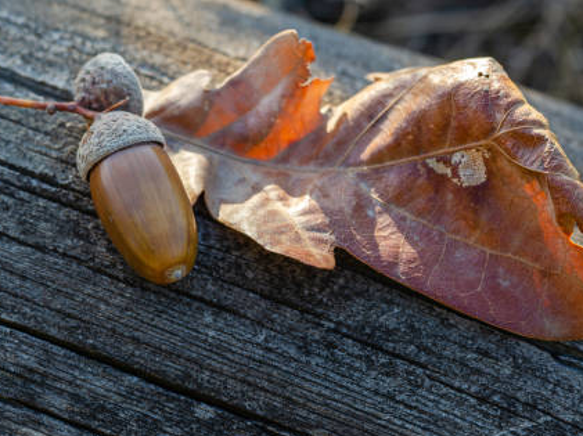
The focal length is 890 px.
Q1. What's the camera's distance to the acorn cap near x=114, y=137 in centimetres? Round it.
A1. ~15cm

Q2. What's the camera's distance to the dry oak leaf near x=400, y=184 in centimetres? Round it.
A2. ~16cm

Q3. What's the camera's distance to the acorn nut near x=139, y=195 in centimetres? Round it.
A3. ~15cm

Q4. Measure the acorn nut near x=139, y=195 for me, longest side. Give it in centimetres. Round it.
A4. ~3cm

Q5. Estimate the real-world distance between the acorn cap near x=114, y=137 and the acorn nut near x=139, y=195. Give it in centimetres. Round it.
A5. ~1cm

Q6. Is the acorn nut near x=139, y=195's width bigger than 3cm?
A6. no

